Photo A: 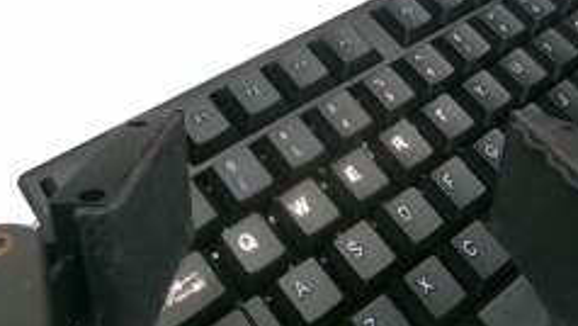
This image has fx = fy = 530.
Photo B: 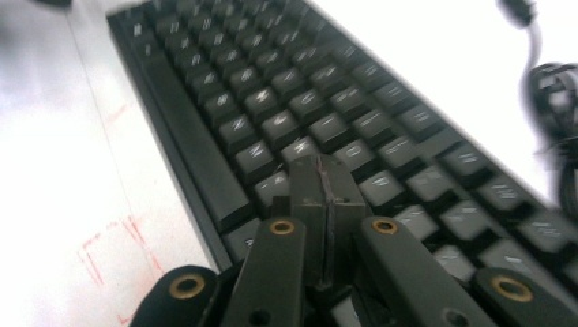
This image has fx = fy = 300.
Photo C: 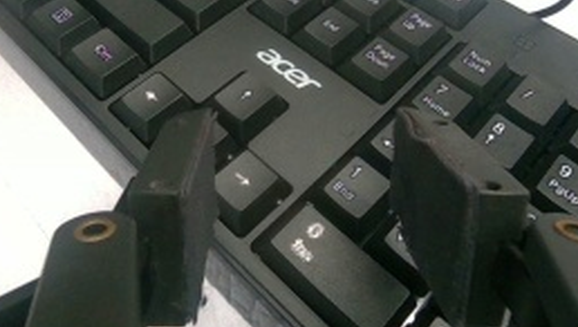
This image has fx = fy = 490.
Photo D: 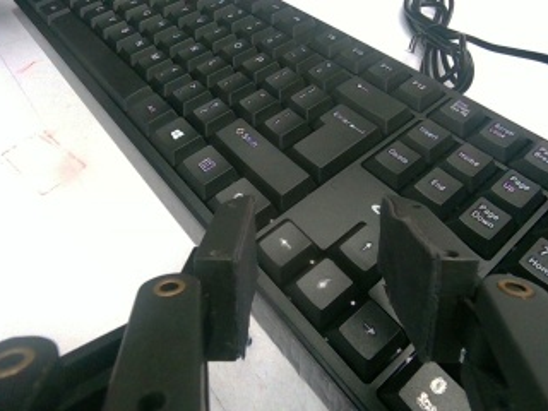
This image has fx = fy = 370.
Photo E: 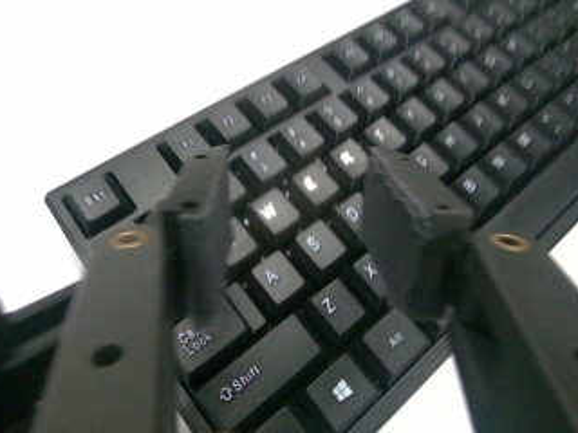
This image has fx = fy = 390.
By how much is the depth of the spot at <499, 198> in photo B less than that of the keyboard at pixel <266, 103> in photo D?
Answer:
47 mm
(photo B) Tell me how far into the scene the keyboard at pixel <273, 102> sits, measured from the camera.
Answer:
about 152 mm
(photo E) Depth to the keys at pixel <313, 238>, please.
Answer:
about 135 mm
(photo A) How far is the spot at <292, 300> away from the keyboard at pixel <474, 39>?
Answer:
about 114 mm
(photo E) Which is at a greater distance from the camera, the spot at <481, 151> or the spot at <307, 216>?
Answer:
the spot at <481, 151>
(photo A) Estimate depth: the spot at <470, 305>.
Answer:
about 143 mm
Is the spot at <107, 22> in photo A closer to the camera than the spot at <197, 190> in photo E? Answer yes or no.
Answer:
no
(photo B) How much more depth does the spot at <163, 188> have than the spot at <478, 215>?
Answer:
about 35 mm
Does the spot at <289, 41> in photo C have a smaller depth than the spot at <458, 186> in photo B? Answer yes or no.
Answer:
no
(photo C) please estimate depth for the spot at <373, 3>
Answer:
about 158 mm
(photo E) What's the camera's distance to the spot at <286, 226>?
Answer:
about 135 mm
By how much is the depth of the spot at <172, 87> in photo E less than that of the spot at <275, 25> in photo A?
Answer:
28 mm
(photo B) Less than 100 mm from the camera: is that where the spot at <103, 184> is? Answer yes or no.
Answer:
no
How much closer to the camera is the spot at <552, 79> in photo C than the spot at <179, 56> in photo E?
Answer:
42 mm
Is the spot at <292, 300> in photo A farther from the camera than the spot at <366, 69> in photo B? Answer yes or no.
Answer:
no
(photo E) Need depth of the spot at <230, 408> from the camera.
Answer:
about 110 mm
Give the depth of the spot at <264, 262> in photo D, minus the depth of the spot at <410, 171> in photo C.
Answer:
34 mm
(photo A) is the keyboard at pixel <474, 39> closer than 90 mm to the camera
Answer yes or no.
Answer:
no
